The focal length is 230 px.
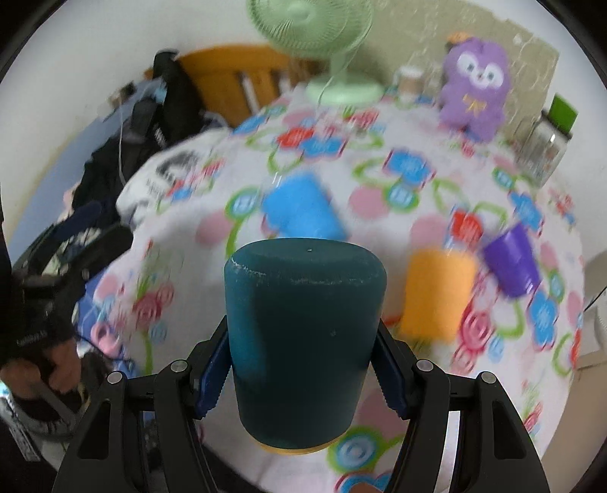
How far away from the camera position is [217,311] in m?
0.24

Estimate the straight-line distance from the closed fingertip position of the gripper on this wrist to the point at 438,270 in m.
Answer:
0.12

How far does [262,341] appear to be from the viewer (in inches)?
3.03

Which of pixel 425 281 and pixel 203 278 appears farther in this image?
pixel 203 278

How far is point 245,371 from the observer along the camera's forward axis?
0.08 metres

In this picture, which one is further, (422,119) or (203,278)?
(422,119)

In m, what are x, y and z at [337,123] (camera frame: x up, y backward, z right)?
(0.241, -0.361, 0.062)

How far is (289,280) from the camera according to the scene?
2.81 inches

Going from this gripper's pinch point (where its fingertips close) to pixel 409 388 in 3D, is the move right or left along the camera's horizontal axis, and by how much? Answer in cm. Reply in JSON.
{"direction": "right", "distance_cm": 3.6}

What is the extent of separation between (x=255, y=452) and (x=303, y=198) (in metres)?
0.26

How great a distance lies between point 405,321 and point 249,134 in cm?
39.3

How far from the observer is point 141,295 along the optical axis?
0.861 ft

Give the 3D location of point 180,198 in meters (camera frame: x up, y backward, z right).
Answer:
(0.099, -0.330, -0.195)

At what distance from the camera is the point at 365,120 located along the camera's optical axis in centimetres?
35.7

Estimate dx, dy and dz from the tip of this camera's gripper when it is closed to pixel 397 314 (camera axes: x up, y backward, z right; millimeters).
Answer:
(-17, -83, 93)

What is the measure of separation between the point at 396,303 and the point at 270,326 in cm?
17.8

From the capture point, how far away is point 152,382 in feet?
0.21

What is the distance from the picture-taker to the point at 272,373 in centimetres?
7.9

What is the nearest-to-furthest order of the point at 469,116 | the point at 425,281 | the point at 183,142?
the point at 425,281 → the point at 469,116 → the point at 183,142

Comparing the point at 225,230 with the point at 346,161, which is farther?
the point at 346,161

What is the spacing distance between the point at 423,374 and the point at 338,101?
18.89 inches

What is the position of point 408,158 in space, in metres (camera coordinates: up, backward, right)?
(0.152, -0.302, 0.160)

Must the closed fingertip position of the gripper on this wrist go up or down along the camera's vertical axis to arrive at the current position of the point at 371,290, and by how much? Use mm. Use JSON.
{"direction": "up", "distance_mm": 26}

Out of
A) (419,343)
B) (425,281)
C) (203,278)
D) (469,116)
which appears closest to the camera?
(425,281)

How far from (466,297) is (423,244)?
0.09m

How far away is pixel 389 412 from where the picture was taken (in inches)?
6.80

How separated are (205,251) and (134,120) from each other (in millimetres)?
930
